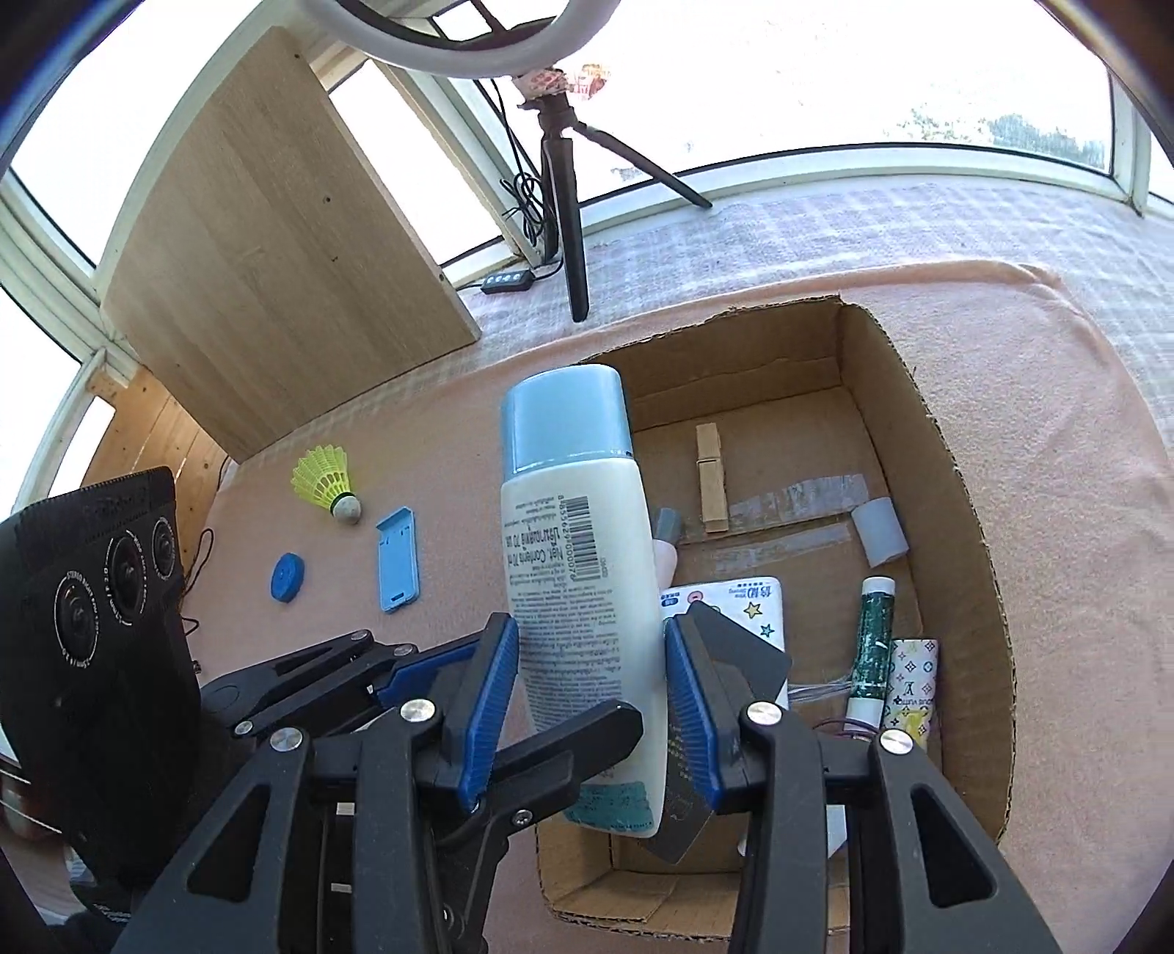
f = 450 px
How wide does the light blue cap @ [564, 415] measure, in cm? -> 3.9
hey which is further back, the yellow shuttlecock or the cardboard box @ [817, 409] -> yellow shuttlecock
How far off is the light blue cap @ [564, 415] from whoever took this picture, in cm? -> 12.5
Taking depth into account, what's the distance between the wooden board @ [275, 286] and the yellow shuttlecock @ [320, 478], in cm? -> 23.3
